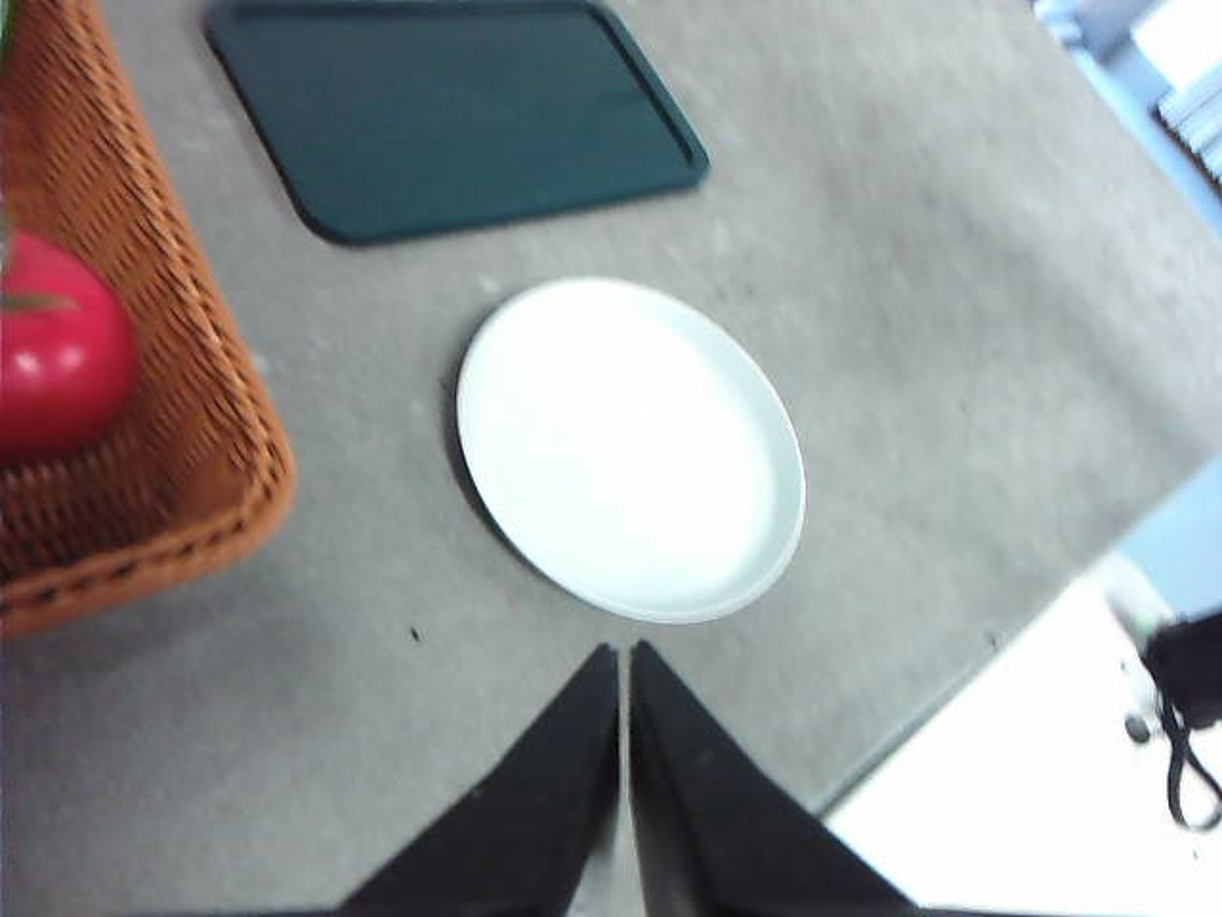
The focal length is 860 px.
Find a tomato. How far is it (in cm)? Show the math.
Position in the image: (65, 329)
Edges: (68, 255), (68, 449)
Apparent span = 449 - 255 = 194 px
Physical span ~ 6.4 cm
Distance from the camera = focal length * physical span / apparent span = 860 * 6.4 / 194 = 28.4 cm
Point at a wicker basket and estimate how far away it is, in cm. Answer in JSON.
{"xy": [184, 488], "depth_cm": 32.0}
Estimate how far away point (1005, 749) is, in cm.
45.9
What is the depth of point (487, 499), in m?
0.383
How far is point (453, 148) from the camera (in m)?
0.481
